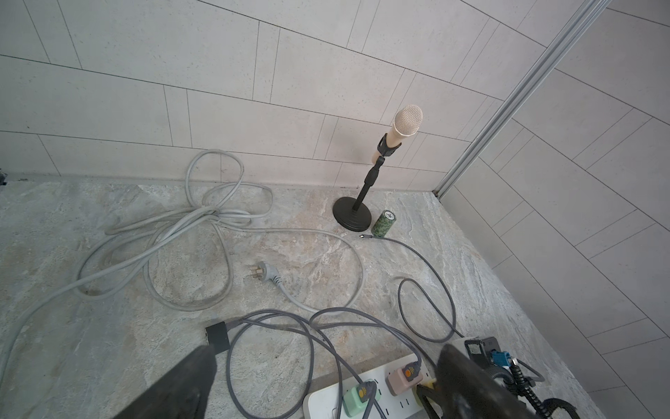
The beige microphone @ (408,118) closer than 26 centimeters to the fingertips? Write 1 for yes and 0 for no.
0
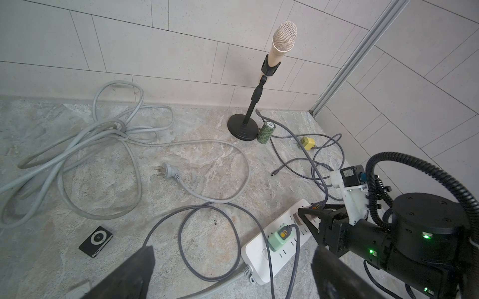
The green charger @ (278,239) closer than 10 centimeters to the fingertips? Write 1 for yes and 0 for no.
0
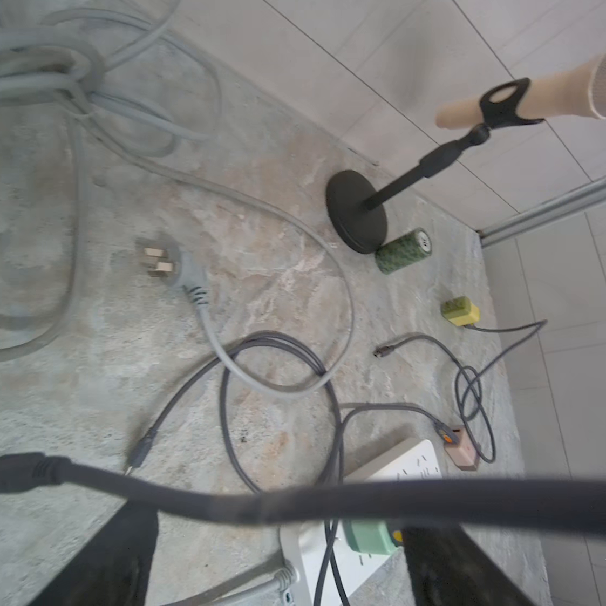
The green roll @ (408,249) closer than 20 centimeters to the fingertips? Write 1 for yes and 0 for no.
0
